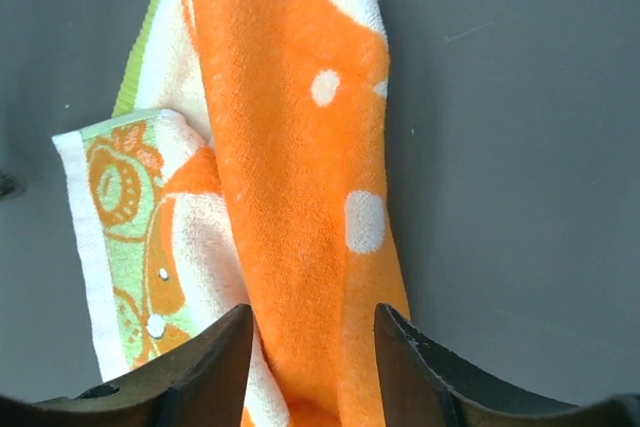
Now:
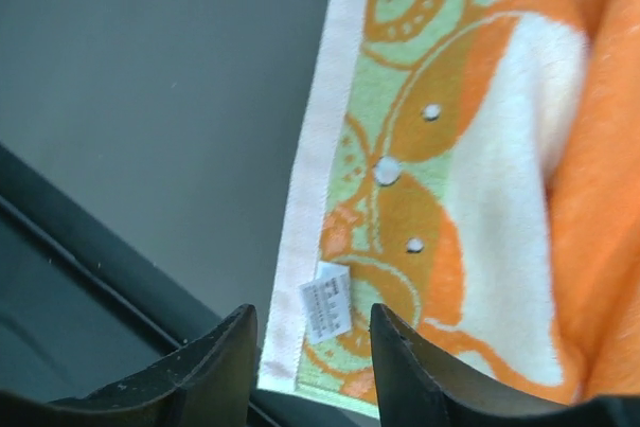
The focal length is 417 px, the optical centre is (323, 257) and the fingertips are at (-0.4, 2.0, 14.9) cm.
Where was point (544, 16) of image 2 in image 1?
[190, 193]
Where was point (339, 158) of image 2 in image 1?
[121, 324]
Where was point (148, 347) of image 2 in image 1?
out of view
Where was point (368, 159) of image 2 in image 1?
[140, 320]
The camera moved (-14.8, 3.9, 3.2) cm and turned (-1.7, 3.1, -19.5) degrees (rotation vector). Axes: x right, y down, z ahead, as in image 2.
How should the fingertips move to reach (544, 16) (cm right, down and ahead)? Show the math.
Same point in image 1: (190, 193)
Lens distortion: small
Corrected for the turn = (190, 193) rotated by (1.7, -3.1, 19.5) degrees = (196, 134)
Disparity in x = 196 − 544 = -348 px
Pixels from centre = 196 − 323 = -127 px
Depth = (focal length × move right − pixels from centre × move ahead) / disparity = (417 × (-14.8) − (-127) × 3.2) / (-348) = (-6171.6 − (-406.4)) / (-348) = -5765.2 / (-348) = 16.6 cm
Right of the camera ≈ 8.9 cm
Down from the camera ≈ -9.8 cm
From the fingertips = (right, down, depth) − fingertips = (8.9, -9.8, 16.6) − (-0.4, 2.0, 14.9) = (9.3, -11.8, 1.7) cm
Between the fingers? no
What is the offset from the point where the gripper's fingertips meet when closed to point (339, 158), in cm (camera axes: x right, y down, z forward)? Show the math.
Same point in image 1: (121, 324)
Lens distortion: small
Corrected for the turn = (121, 324) rotated by (1.7, -3.1, 19.5) degrees = (84, 236)
Disparity in x = 84 − 339 = -255 px
Pixels from centre = 84 − 323 = -239 px
Depth = (focal length × move right − pixels from centre × move ahead) / disparity = (417 × (-14.8) − (-239) × 3.2) / (-255) = (-6171.6 − (-764.8)) / (-255) = -5406.8 / (-255) = 21.2 cm
Right of the camera = (x − centre x) × depth / focal length = (339 − 323) × 21.2 / 417 = 0.8 cm
Down from the camera = (y − centre y) × depth / focal length = (158 − 257) × 21.2 / 417 = -5.0 cm
From the fingertips = (right, down, depth) − fingertips = (0.8, -5.0, 21.2) − (-0.4, 2.0, 14.9) = (1.2, -7.0, 6.3) cm
Between the fingers? no
